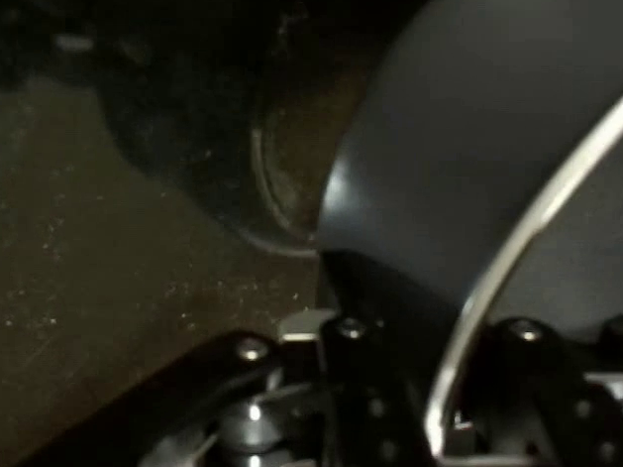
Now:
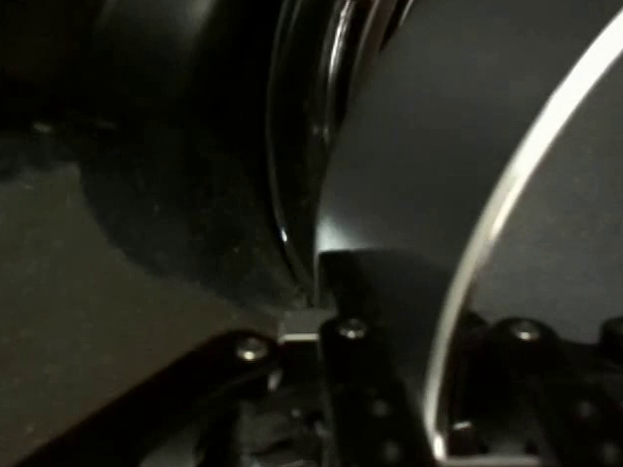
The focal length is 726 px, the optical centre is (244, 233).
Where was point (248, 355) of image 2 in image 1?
on the gripper
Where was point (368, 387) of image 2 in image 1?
on the gripper
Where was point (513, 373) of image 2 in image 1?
on the gripper
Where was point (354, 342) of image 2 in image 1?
on the gripper
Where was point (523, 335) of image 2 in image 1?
on the gripper
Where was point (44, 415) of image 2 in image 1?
out of view
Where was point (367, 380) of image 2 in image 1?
on the gripper
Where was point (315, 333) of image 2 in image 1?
on the gripper
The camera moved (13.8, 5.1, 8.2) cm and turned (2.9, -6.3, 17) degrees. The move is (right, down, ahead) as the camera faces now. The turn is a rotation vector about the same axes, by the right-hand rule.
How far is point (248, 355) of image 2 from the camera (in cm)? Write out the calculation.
In image 1: it moves with the camera, so can't triangulate
Estimated depth ≈ 11.8 cm
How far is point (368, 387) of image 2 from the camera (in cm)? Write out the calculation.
In image 1: it moves with the camera, so can't triangulate
Estimated depth ≈ 10.3 cm
